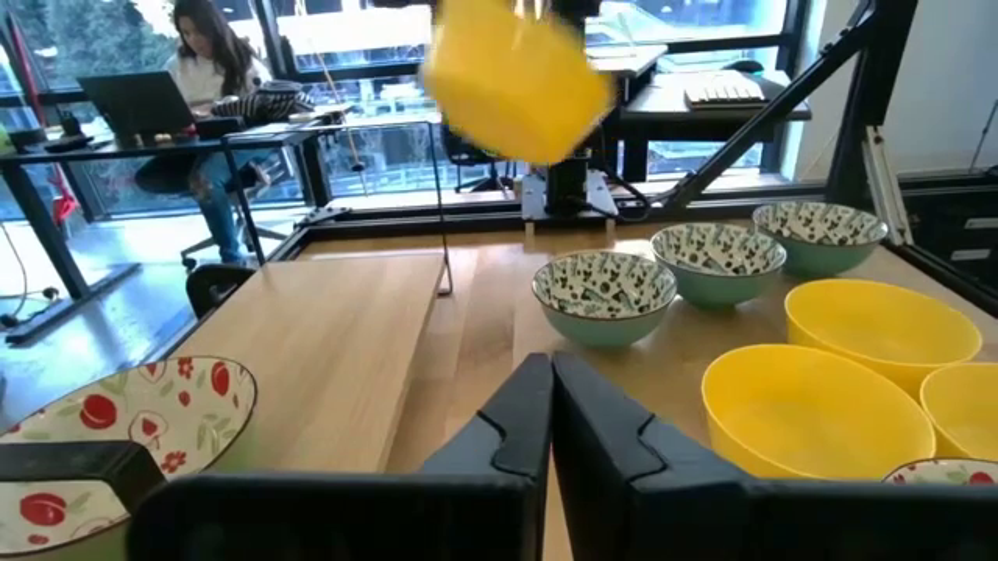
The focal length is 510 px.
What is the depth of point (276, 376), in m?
0.360
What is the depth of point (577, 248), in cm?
62.7
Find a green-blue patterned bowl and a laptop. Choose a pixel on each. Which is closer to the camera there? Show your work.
Green-blue patterned bowl: pixel (822, 223), depth: about 55.6 cm
Laptop: pixel (141, 103), depth: about 185.1 cm
Comparison: 55.6 < 185.1
Closer to the camera: green-blue patterned bowl
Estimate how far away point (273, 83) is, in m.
2.102
